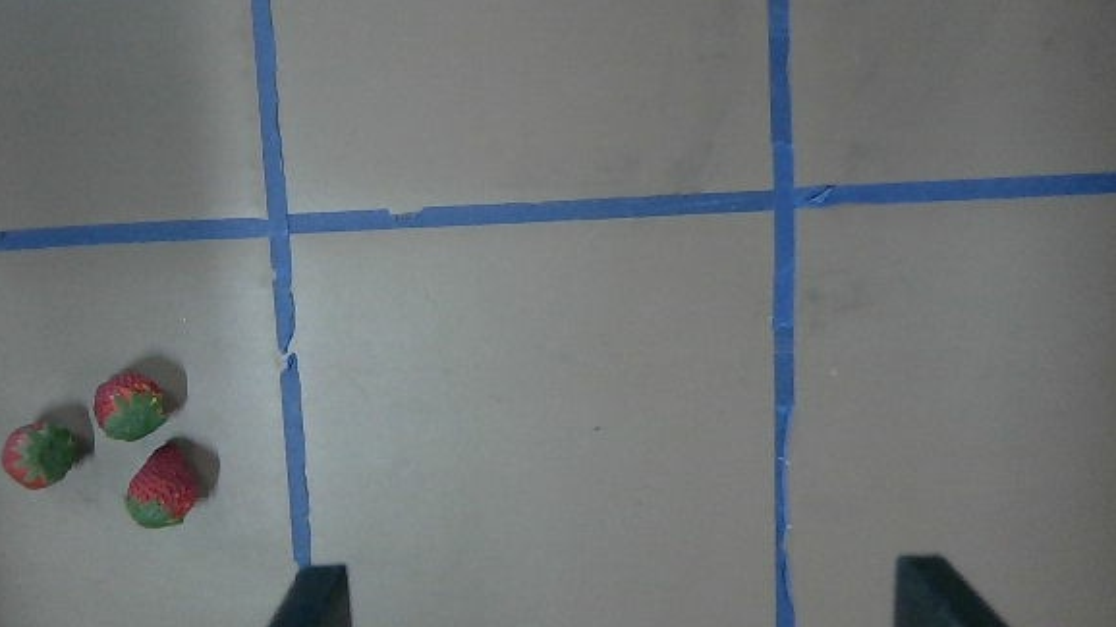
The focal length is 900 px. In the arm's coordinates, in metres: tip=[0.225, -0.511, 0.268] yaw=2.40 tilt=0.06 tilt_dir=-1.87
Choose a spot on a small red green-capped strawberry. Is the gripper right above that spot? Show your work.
Small red green-capped strawberry: pixel (41, 450)
Where the gripper would land: (595, 349)
Error right in the picture ~ -0.266 m
Error up in the picture ~ -0.039 m
Picture right, in the arm's axes = (cos(yaw), sin(yaw)) = (cos(2.40), sin(2.40)) = (-0.737, 0.675)
Picture up, in the arm's axes = (-sin(yaw), cos(yaw)) = (-0.675, -0.737)
Move = error right * picture right + error up * picture up = -0.266 * (-0.737, 0.675) + (-0.039) * (-0.675, -0.737) = (0.222, -0.151) m
New position = tip + move = (0.225, -0.511) + (0.222, -0.151) = (0.447, -0.662) m
Distance to move = sqrt(0.222**2 + (-0.151)**2) = 0.268 m
Lined up (within 0.02 m)? 0.268 >= 0.02, so no
